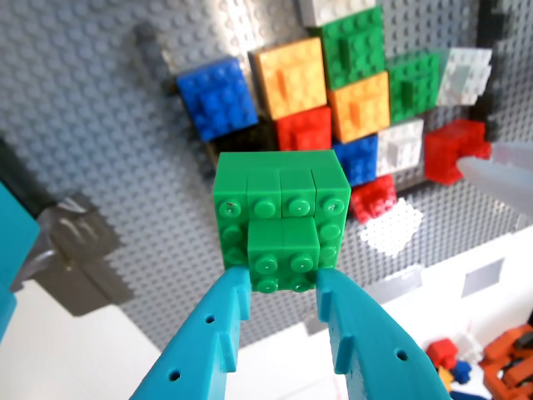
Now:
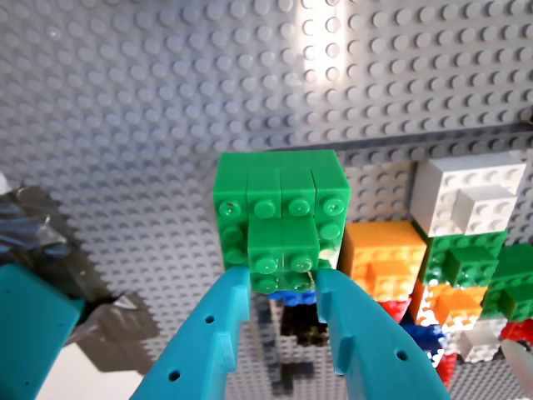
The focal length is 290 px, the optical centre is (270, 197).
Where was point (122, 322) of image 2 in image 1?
[76, 235]
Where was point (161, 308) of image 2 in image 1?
[112, 207]
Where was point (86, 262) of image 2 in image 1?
[16, 160]
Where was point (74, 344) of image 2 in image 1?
[33, 282]
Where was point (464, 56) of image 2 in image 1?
out of view
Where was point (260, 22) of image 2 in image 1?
out of view
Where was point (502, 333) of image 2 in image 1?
[425, 145]
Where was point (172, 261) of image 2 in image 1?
[104, 140]
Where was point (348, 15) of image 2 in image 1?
out of view
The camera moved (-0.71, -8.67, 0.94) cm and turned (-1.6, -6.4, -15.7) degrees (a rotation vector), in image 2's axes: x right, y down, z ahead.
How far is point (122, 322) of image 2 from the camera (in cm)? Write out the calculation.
Same point in image 1: (76, 235)
Lens distortion: small
With the camera's turn undone = (76, 235) rotated by (1.6, 6.4, 15.7) degrees = (118, 179)
Parallax in y = 179 − 322 = -143 px
Pixels from centre = 179 − 197 = -18 px
Depth = (focal length × move down − pixels from centre × move ahead) / parallax = (290 × (-8.67) − (-18) × 0.94) / (-143) = (-2514.3 − (-16.92)) / (-143) = -2497.38 / (-143) = 17.5 cm
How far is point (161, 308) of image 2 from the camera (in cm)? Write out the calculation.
Same point in image 1: (112, 207)
Lens distortion: small
With the camera's turn undone = (112, 207) rotated by (1.6, 6.4, 15.7) degrees = (155, 162)
Parallax in y = 162 − 308 = -146 px
Pixels from centre = 162 − 197 = -35 px
Depth = (focal length × move down − pixels from centre × move ahead) / parallax = (290 × (-8.67) − (-35) × 0.94) / (-146) = (-2514.3 − (-32.9)) / (-146) = -2481.4 / (-146) = 17.0 cm
